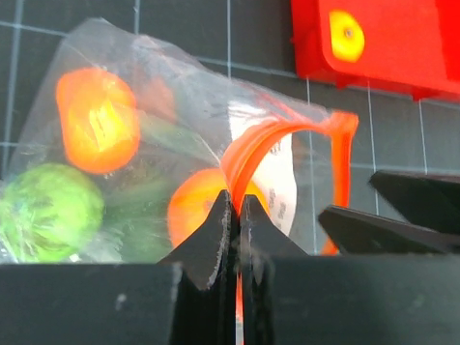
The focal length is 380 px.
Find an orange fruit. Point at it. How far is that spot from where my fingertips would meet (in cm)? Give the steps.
Where the fingertips would meet: at (238, 204), depth ≈ 14.9 cm
Orange fruit: at (97, 104), depth ≈ 31.9 cm
Forward = object depth − fingertip depth = 31.9 − 14.9 = 17.0 cm
Right of the fingertips ≈ -12.3 cm
Down from the fingertips ≈ -6.3 cm
Total distance = √(forward² + right² + down²) = √(17.0² + (-12.3)² + (-6.3)²) = 21.9 cm
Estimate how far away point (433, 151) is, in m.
0.569
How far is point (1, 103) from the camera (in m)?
0.319
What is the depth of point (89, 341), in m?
0.030
